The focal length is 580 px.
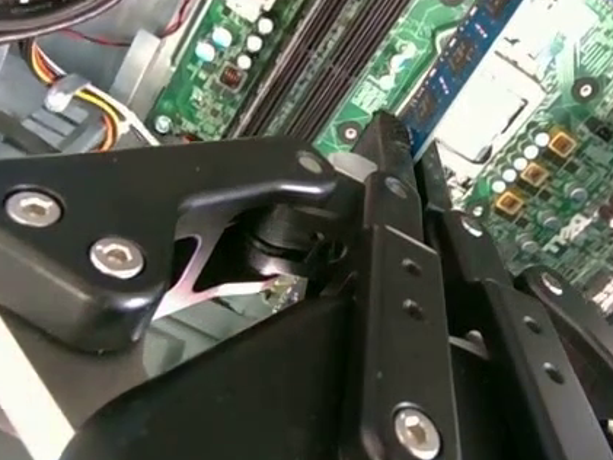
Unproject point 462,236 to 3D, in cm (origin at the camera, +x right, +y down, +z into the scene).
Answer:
(3.4, 0.1, 12.3)

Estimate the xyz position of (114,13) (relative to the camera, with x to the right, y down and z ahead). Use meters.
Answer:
(-0.085, -0.096, 0.255)

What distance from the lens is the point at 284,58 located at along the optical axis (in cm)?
23.3

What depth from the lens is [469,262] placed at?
11.4cm

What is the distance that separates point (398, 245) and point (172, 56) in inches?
7.56

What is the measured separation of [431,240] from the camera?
0.409 feet

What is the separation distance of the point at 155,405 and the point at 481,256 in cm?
7.6

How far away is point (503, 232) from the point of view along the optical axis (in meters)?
0.286

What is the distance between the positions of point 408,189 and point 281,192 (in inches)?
1.38

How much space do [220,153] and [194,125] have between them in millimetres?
167

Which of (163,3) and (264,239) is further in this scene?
(163,3)

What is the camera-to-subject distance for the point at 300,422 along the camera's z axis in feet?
0.232

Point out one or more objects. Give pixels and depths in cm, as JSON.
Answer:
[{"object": "ram", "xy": [481, 26], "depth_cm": 14.6}]

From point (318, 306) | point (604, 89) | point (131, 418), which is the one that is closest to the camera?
point (131, 418)

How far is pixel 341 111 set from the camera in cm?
25.8

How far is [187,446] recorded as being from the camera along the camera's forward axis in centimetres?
6.3

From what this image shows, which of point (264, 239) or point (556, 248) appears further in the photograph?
point (556, 248)

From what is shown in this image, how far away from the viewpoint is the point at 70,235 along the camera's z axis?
0.253 feet
